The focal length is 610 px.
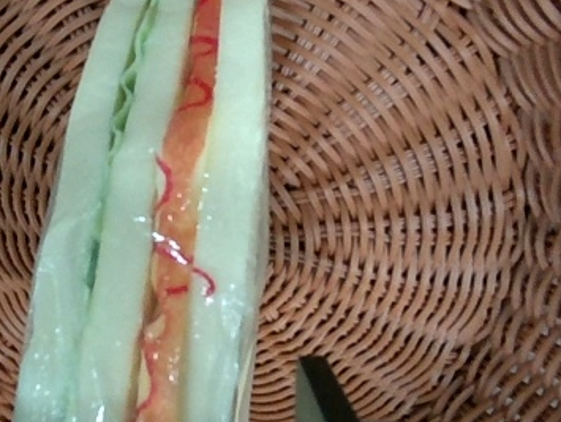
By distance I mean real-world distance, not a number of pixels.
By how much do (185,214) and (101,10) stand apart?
88mm

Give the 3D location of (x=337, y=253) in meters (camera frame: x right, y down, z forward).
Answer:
(0.019, 0.015, 0.219)

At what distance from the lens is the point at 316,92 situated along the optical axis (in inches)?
7.72

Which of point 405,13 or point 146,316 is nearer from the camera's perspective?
point 146,316

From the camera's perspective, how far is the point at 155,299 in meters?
0.137

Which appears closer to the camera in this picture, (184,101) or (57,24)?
(184,101)

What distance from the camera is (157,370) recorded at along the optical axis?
0.440 feet

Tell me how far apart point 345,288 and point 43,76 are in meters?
0.129

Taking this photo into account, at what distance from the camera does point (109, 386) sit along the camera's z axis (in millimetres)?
132

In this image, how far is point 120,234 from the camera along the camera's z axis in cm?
14.0

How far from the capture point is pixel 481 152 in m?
0.200

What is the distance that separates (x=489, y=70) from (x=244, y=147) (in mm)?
87

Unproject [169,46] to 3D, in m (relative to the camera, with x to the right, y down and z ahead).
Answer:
(-0.029, -0.043, 0.156)

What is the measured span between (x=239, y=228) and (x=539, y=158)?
10.4cm

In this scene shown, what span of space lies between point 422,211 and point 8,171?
5.83 inches

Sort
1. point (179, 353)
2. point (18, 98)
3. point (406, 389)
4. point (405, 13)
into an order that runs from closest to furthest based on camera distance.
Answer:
point (179, 353), point (405, 13), point (18, 98), point (406, 389)

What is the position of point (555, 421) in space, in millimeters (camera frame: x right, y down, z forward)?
(85, 65, 207)

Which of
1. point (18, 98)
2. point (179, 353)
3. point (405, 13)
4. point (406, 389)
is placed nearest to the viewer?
point (179, 353)

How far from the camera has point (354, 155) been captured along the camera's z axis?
0.668 ft

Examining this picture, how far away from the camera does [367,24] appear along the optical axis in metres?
0.187

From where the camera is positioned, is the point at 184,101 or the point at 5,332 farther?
the point at 5,332

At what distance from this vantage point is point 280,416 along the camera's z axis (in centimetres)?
25.5

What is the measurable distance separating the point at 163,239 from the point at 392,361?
130mm
